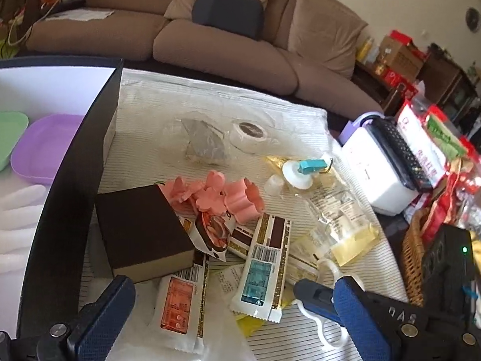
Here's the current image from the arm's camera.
- Reading the picture as a north-up map, is the tape roll seen at <247, 136> further south than the barcoded snack packet seen at <176, 326>?
= no
- Is it true that the barcoded snack packet seen at <176, 326> is closer to the camera than the tape roll seen at <247, 136>?
= yes
- Suppose a lens blur is added that grows stronger with distance from the camera. Which of the tape roll seen at <247, 136> or the barcoded snack packet seen at <176, 326> would be more blurred?
= the tape roll
